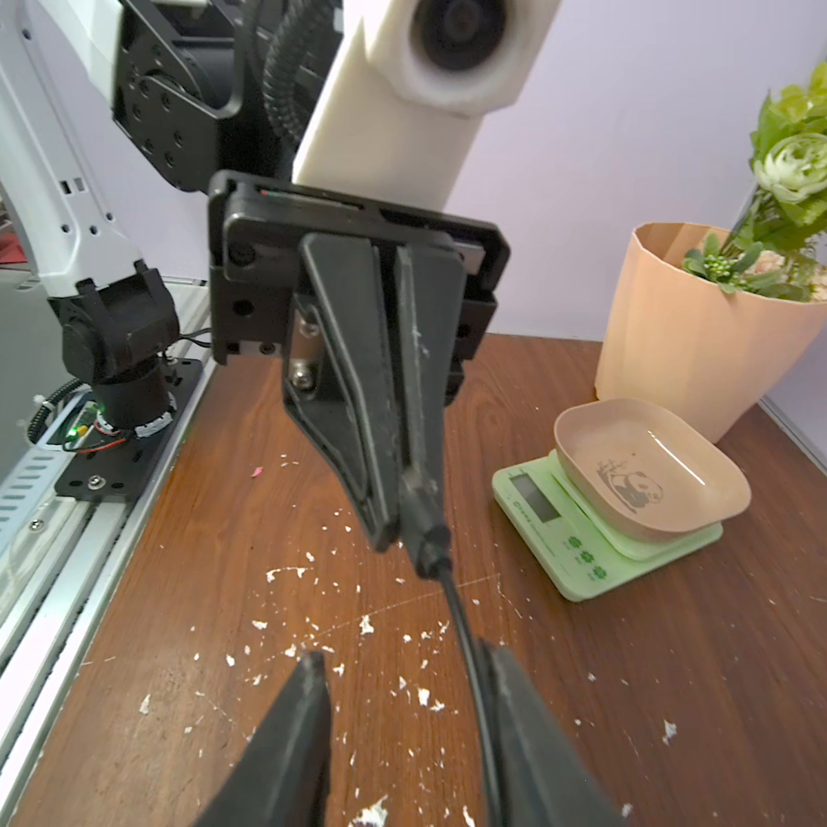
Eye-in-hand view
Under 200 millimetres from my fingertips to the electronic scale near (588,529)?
no

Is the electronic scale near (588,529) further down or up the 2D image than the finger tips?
up

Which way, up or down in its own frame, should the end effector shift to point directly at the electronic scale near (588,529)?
down

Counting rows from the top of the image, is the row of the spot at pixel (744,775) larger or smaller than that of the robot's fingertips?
larger

